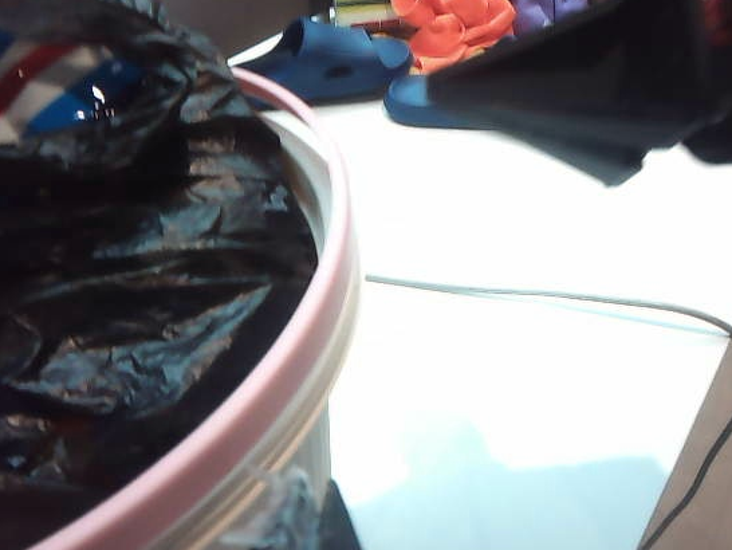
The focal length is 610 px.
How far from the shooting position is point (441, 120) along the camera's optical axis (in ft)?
2.48

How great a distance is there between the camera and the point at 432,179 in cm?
68.1

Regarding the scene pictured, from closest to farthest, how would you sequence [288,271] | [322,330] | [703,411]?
1. [322,330]
2. [288,271]
3. [703,411]

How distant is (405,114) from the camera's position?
0.76 m

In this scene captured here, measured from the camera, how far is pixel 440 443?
17.49 inches

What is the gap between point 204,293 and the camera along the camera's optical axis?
18.8 cm

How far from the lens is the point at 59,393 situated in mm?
164

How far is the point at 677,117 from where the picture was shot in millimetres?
184

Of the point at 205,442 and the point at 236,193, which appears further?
the point at 236,193

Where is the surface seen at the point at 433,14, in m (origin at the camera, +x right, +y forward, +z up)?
(0.095, 0.845, 0.365)

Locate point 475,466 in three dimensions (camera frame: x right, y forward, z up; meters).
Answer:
(0.077, 0.430, -0.134)

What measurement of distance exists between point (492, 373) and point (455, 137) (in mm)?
357

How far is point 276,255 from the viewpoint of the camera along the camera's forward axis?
0.679ft

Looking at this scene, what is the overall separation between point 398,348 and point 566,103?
335 mm

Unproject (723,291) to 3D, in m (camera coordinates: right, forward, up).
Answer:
(0.314, 0.535, -0.015)

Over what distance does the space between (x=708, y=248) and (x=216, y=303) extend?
1.768 feet

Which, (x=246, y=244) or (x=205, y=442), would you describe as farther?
(x=246, y=244)

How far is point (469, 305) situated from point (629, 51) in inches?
13.99

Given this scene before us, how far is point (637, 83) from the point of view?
19.7cm

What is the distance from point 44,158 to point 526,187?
557mm

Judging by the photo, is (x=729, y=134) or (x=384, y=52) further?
(x=384, y=52)

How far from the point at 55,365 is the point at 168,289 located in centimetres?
3.6

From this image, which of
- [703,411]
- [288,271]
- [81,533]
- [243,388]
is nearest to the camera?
[81,533]
